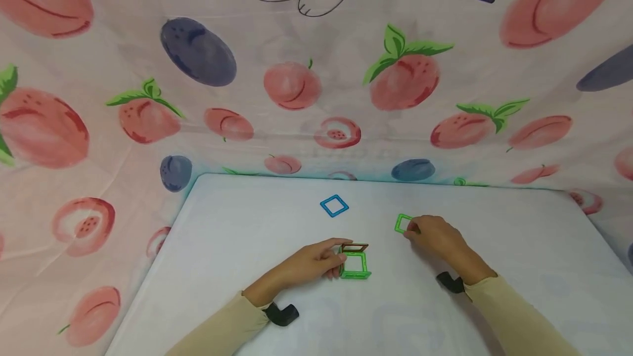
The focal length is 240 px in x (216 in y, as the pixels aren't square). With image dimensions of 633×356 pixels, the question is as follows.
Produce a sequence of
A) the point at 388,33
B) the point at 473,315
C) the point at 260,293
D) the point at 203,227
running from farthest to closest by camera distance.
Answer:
the point at 203,227, the point at 473,315, the point at 260,293, the point at 388,33

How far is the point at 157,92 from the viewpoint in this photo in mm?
428

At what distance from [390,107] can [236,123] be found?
297mm

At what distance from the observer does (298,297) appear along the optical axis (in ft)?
1.497

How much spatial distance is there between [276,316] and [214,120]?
1.375 ft

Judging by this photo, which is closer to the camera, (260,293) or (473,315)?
(260,293)

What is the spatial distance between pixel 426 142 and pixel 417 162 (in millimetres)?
83

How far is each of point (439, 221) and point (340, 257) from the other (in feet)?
0.715

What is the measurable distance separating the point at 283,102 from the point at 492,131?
0.400m

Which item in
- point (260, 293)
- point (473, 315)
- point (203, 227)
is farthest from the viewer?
point (203, 227)

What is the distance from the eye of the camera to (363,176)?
0.631 metres

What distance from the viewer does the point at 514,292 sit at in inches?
14.23

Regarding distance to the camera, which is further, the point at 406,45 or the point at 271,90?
the point at 271,90

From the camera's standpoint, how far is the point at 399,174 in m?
0.611

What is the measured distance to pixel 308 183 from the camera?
647 mm

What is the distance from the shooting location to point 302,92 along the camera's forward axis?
1.312 feet

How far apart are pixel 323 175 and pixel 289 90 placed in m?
0.291

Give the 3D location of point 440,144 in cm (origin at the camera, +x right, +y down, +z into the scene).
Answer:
(26.0, -8.0, 49.2)

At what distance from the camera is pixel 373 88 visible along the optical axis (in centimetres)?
38.9

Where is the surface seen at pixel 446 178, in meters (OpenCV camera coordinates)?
(0.340, -0.001, 0.618)

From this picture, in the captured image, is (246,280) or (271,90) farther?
(246,280)

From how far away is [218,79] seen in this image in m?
0.378

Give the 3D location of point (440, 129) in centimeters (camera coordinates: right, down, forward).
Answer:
(24.3, -10.6, 46.1)
